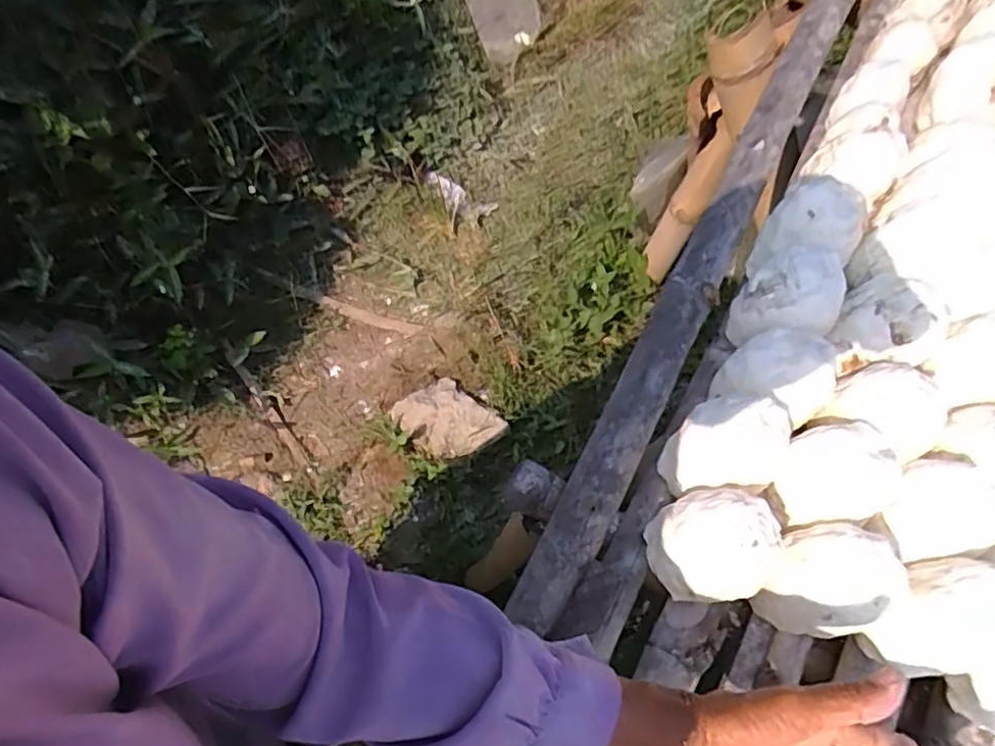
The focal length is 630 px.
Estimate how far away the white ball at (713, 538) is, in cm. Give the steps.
Edge pixels: (644, 539), (781, 539)
Actual size ~ 10.7 cm
Size in pixels = 781 - 644 = 137 px
Distance from the camera = focal length * actual size / size in pixels = 630 * 10.7 / 137 = 49.2 cm
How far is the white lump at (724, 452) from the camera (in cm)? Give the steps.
Edge pixels: (664, 446), (788, 446)
Actual size ~ 10.1 cm
Size in pixels = 788 - 664 = 124 px
Distance from the camera = focal length * actual size / size in pixels = 630 * 10.1 / 124 = 51.3 cm
